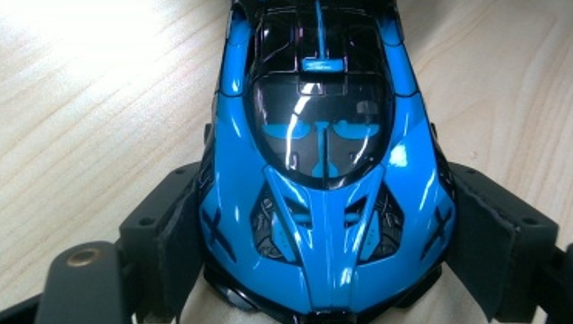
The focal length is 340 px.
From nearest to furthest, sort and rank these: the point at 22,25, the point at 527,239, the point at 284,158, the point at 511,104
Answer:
the point at 527,239, the point at 284,158, the point at 511,104, the point at 22,25

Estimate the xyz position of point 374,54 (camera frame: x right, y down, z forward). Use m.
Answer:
(0.024, -0.029, 0.090)

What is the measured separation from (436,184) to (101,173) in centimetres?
10.6

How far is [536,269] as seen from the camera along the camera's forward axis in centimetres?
6.0

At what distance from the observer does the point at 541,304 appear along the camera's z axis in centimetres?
6.0

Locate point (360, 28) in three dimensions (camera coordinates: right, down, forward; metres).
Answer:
(0.020, -0.037, 0.092)

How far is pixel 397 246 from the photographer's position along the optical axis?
73 mm

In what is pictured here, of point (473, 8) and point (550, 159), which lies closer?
point (550, 159)

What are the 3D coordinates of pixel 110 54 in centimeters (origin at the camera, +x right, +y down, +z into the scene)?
(-7.7, -4.7, 14.6)

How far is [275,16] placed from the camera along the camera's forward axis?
9.5 centimetres

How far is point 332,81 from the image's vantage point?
0.279 ft

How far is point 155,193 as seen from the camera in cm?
7.5

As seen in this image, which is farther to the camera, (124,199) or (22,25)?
(22,25)

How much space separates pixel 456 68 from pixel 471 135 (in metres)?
0.035

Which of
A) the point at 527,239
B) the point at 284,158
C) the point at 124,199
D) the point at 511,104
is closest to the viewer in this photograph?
the point at 527,239

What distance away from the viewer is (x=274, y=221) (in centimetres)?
7.5

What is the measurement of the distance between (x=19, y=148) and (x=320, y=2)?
0.383ft

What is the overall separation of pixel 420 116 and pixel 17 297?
123 mm

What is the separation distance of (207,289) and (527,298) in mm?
75

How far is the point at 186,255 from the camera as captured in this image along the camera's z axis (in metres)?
0.073

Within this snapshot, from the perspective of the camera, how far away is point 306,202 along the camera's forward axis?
0.076m

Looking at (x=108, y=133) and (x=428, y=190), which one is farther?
(x=108, y=133)

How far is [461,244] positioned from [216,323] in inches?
2.63
